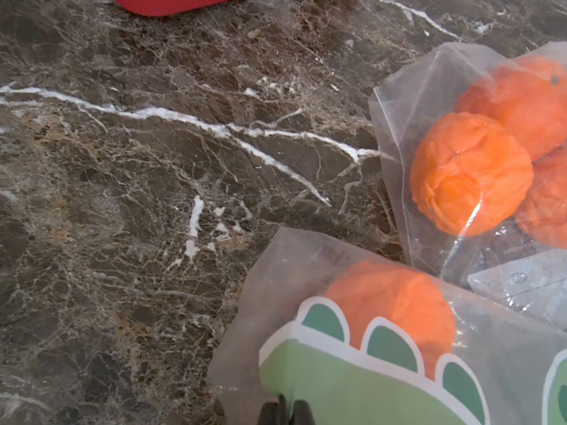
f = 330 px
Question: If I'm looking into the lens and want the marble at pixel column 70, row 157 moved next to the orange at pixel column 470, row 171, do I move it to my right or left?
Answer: Left

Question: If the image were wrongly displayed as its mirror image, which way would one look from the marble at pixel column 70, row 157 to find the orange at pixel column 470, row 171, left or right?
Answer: Left

